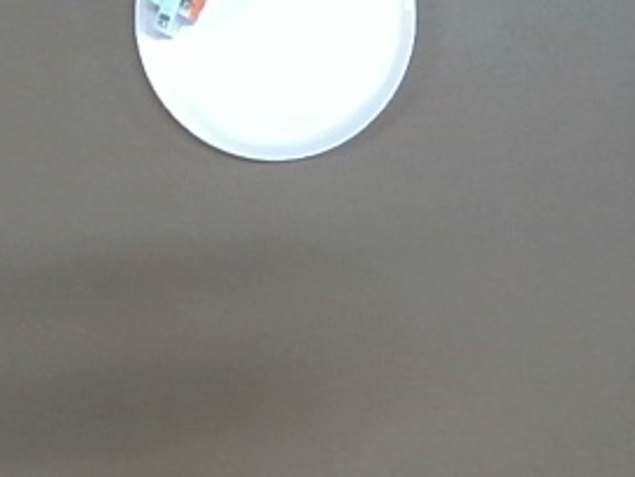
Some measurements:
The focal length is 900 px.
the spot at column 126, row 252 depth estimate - 63.0 centimetres
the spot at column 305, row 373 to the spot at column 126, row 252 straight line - 15.3 centimetres
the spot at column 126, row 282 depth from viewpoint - 63.3 centimetres
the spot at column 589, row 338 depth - 64.1 centimetres
